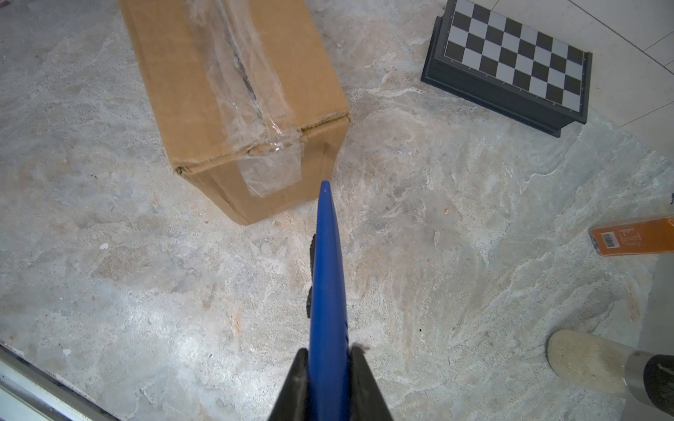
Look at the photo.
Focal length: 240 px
<question>From the camera, how far is pixel (369, 321)? Tell me briefly.</question>
<answer>30.4 cm or so.</answer>
<question>Tell me how far it is between pixel (600, 188) and pixel (177, 360). Tell me briefly.</question>
<answer>My estimate is 65.9 cm.</answer>
<question>Checking: how far is pixel (106, 347) from my camera right now? Tell me briefly.</question>
<answer>Pixel (106, 347) sits about 26.5 cm away.</answer>
<question>Do you think pixel (82, 184) or pixel (600, 188) is closer to the camera? Tell me briefly.</question>
<answer>The nearer one is pixel (82, 184).</answer>
<question>What's the length of the vector from pixel (82, 184) to pixel (289, 212)? Tell me briefly.</question>
<answer>Straight line: 25.3 cm.</answer>
